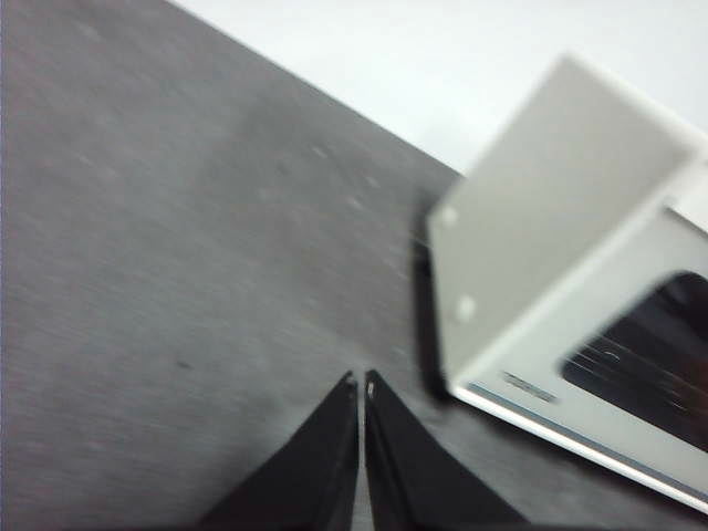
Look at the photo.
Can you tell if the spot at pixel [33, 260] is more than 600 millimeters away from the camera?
no
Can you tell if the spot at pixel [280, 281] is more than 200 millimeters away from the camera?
yes
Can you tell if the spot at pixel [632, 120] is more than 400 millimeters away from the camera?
no
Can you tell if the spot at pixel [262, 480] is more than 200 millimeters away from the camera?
no
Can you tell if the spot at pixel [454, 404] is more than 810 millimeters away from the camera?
no
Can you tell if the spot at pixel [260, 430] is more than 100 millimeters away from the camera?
yes
